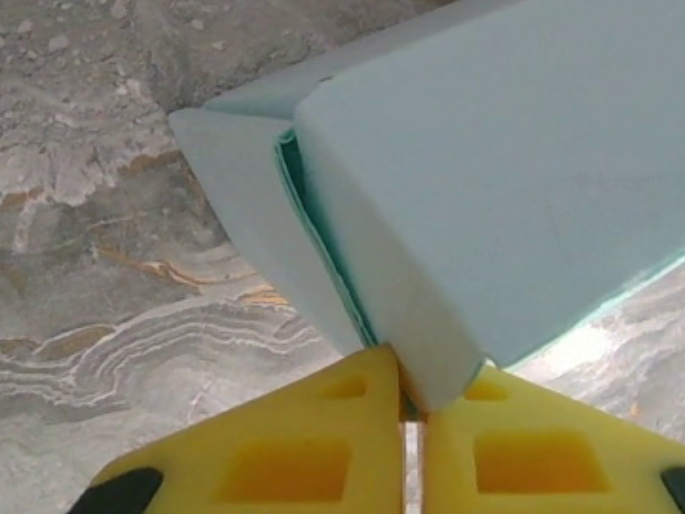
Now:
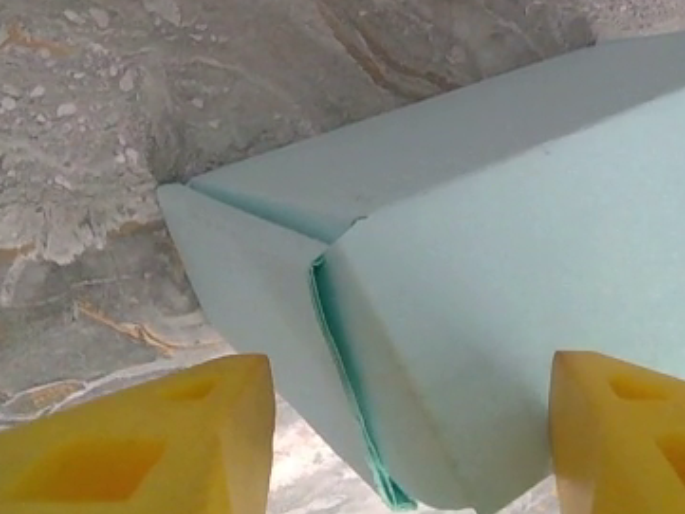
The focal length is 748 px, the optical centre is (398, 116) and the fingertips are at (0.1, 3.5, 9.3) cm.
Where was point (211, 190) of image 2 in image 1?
[211, 106]
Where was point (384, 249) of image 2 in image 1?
[351, 105]
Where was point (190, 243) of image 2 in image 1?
[202, 167]
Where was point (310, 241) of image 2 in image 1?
[273, 121]
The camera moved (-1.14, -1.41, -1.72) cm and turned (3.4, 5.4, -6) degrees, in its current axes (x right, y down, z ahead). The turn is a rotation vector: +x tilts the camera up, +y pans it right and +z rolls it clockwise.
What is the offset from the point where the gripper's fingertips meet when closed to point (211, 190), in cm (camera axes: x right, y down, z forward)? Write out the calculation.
In image 1: (211, 106)
Lens distortion: small
With the camera's turn undone = (211, 106) rotated by (-3.4, -5.4, 6) degrees = (134, 127)
Disparity in x = 134 - 211 = -77 px
Pixels from centre = 134 - 398 = -264 px
Depth = (focal length · move right - pixels from centre · move ahead) / disparity = (748 · (-1.14) - (-264) · (-1.72)) / (-77) = (-852.72 - 454.08) / (-77) = -1306.8 / (-77) = 17.0 cm
Right of the camera = (x - centre x) · depth / focal length = (211 - 398) · 17.0 / 748 = -4.2 cm
Down from the camera = (y - centre y) · depth / focal length = (190 - 116) · 17.0 / 748 = 1.7 cm
From the fingertips = (right, down, depth) - fingertips = (-4.2, 1.7, 17.0) - (0.1, 3.5, 9.3) = (-4.3, -1.8, 7.7) cm
If I closed now, would that point be between the fingertips? no
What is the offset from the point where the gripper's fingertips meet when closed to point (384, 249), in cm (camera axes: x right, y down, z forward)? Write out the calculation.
In image 1: (351, 105)
Lens distortion: small
With the camera's turn undone = (351, 105) rotated by (-3.4, -5.4, 6) degrees = (279, 141)
Disparity in y = 141 - 249 = -108 px
Pixels from centre = 141 - 116 = 25 px
Depth = (focal length · move down - pixels from centre · move ahead) / disparity = (748 · (-1.41) - 25 · (-1.72)) / (-108) = (-1054.68 - (-43)) / (-108) = -1011.68 / (-108) = 9.4 cm
Right of the camera = (x - centre x) · depth / focal length = (384 - 398) · 9.4 / 748 = -0.2 cm
Down from the camera = (y - centre y) · depth / focal length = (249 - 116) · 9.4 / 748 = 1.7 cm
From the fingertips = (right, down, depth) - fingertips = (-0.2, 1.7, 9.4) - (0.1, 3.5, 9.3) = (-0.3, -1.8, 0.1) cm
If I closed now, would that point be between the fingertips? maybe
